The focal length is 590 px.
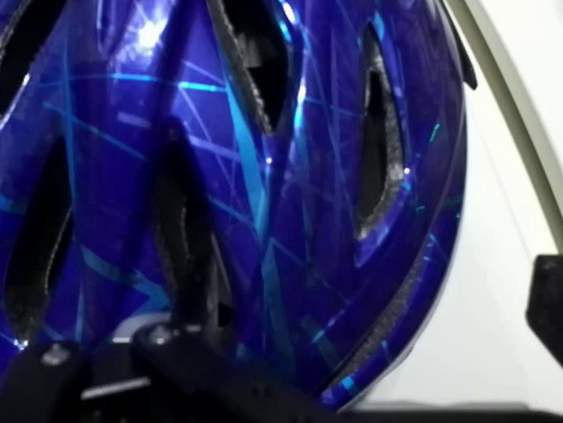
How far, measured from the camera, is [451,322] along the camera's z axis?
30.6 centimetres

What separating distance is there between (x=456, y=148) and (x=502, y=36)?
14.6 cm

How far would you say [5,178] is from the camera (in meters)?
0.16

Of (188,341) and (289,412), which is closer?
(289,412)

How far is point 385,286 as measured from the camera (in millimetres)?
175

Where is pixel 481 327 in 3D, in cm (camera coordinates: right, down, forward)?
(10.2, 5.9, 30.6)

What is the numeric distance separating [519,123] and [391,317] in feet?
0.59

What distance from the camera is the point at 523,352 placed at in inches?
12.08

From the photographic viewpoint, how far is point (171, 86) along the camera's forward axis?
15.0 centimetres

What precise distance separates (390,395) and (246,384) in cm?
23.6

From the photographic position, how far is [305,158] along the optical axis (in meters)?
0.15

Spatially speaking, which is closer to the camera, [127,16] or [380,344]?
[127,16]

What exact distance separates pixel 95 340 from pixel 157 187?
0.146ft

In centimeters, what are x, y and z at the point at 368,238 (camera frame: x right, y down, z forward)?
(2.5, 0.8, 17.0)

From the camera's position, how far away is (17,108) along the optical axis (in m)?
0.16

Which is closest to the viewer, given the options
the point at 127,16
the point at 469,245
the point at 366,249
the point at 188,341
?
the point at 188,341

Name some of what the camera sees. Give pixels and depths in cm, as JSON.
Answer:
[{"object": "Bell bicycle helmet", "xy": [127, 110], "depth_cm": 14.7}]

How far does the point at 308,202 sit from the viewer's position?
157 mm
